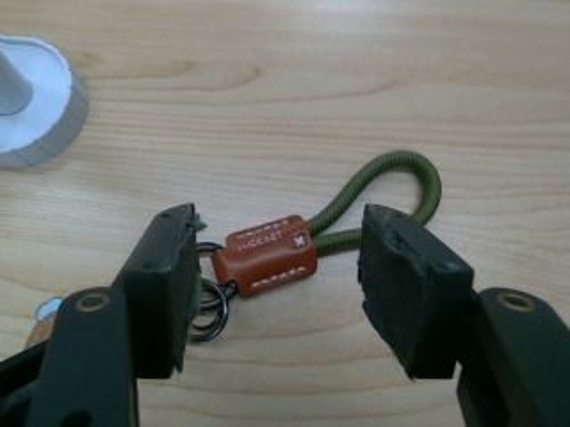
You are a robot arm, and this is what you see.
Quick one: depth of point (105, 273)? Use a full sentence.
Measured from the camera, point (105, 273) is 15.6 cm away.

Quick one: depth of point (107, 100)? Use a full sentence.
Measured from the camera, point (107, 100) is 17.8 cm away.

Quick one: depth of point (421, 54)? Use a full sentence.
Measured from the camera, point (421, 54) is 19.7 cm away.

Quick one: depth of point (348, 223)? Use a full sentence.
Measured from the camera, point (348, 223) is 16.9 cm away.

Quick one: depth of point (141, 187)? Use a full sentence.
Measured from the camera, point (141, 187) is 16.7 cm away.

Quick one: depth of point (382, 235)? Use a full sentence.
Measured from the camera, point (382, 235) is 9.0 cm away.

